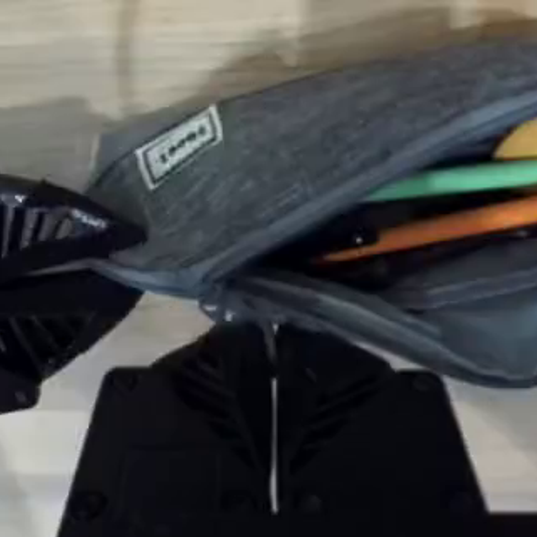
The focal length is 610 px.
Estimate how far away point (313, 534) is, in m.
0.102
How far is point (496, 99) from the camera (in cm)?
20.2
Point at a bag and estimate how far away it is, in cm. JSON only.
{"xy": [231, 174], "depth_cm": 21.9}
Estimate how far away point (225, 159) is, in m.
0.223
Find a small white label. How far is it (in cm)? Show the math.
Location: (168, 153)
Endpoints: (141, 172), (219, 123)
Size in the image = √((219 − 141)² + (172 − 123)²) = 92 px
Actual size ≈ 3.6 cm
Distance = focal length × actual size / size in the image = 610 × 3.6 / 92 = 23.9 cm
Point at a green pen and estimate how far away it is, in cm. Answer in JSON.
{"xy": [527, 173], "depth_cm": 23.8}
